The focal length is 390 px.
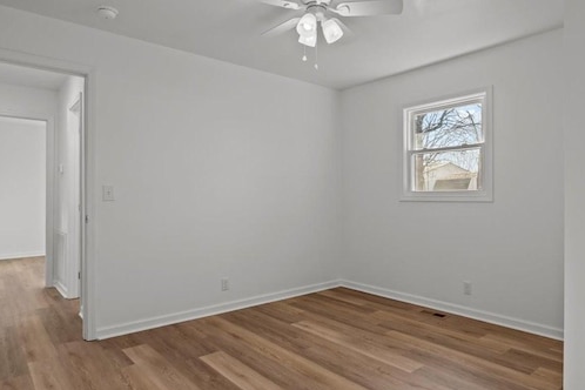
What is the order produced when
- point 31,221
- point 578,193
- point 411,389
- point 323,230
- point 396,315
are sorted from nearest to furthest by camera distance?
point 578,193, point 411,389, point 396,315, point 323,230, point 31,221

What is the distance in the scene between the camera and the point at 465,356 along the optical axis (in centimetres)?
269

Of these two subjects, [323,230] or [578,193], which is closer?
[578,193]

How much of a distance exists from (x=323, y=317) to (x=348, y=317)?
0.77ft

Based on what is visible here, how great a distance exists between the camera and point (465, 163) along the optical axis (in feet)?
12.3

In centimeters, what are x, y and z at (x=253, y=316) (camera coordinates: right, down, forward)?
(-37, 116, 374)

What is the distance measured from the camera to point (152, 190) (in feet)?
11.6

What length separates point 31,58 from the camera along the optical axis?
9.91ft

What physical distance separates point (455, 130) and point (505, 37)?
0.94 m

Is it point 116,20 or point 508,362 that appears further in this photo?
point 116,20

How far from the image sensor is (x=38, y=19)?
10.0 feet

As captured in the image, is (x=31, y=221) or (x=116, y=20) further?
(x=31, y=221)

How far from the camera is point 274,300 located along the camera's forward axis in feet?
14.1

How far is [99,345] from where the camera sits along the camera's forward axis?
10.1ft

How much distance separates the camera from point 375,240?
453 centimetres

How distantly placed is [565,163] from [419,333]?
1925mm

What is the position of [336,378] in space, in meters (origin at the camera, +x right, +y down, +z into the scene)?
(0.28, 1.16, 2.42)

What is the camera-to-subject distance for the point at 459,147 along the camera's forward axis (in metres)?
3.80

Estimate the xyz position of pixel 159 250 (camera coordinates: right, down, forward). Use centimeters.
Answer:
(-117, 50, 356)

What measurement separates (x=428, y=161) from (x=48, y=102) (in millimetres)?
4806

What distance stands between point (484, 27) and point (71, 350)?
3.99m

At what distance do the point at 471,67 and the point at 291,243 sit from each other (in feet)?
8.45

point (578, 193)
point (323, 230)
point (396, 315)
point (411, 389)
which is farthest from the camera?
point (323, 230)
